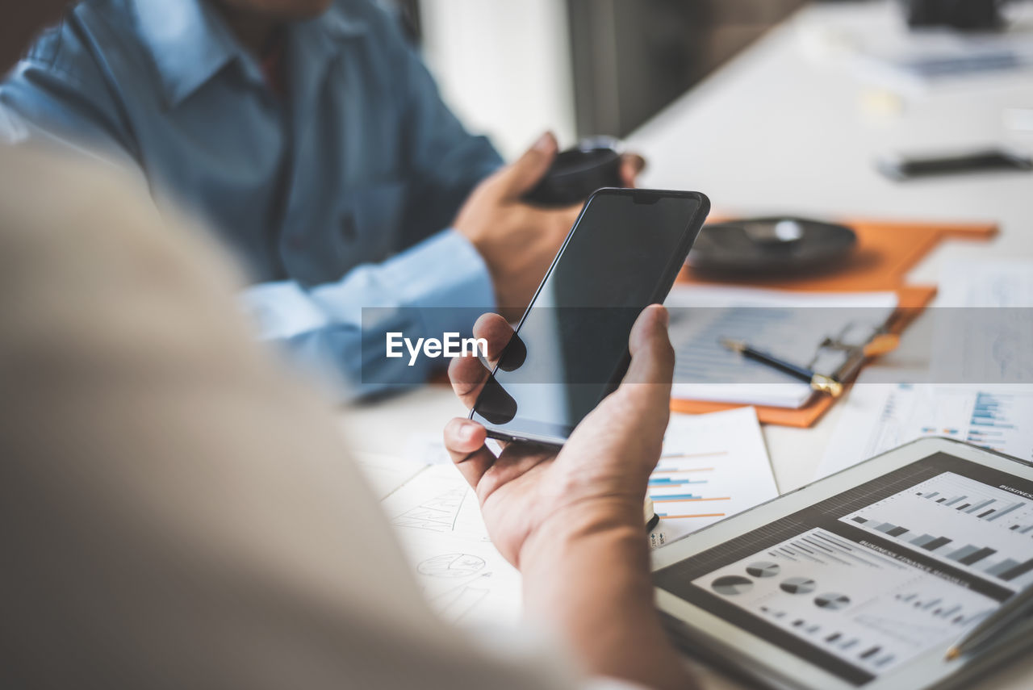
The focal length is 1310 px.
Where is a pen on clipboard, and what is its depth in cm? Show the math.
Position in the image: (788, 368)
Edge pixels: (721, 340), (842, 391)
Size in the image = √((842 − 721)² + (391 − 340)²) = 131 px
Real size ≈ 11.5 cm
Depth = focal length × real size / size in the image = 1310 × 11.5 / 131 = 115.0 cm
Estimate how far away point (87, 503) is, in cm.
65.5
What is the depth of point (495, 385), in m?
0.990
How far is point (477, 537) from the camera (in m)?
0.957
